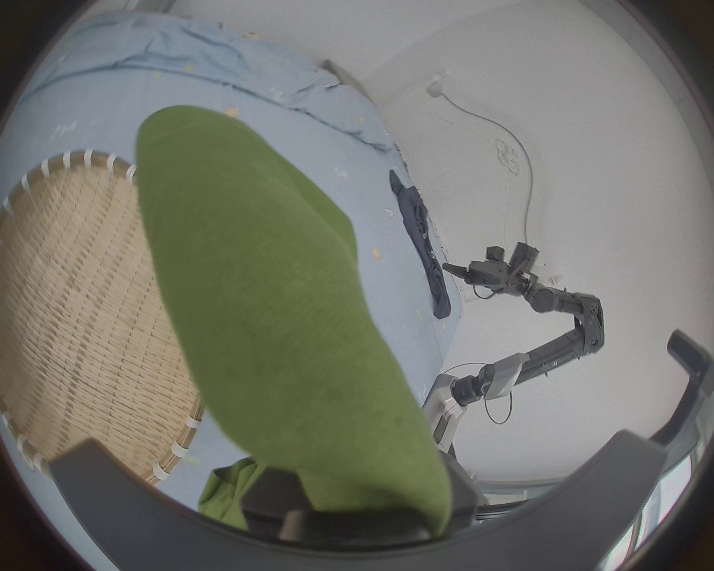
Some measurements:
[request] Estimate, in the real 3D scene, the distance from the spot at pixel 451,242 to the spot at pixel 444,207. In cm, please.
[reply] 20.3 centimetres.
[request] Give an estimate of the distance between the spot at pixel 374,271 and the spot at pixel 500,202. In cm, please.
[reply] 89.6 centimetres.
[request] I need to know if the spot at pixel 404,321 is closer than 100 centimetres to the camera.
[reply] Yes.
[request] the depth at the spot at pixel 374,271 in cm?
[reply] 46.4 centimetres.
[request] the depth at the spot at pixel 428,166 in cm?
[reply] 100.3 centimetres.
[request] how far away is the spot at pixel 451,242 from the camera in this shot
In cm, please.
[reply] 103.6 centimetres.
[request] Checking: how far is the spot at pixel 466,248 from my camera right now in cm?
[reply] 99.3 centimetres.
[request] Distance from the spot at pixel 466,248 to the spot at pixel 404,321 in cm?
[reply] 76.1 centimetres.
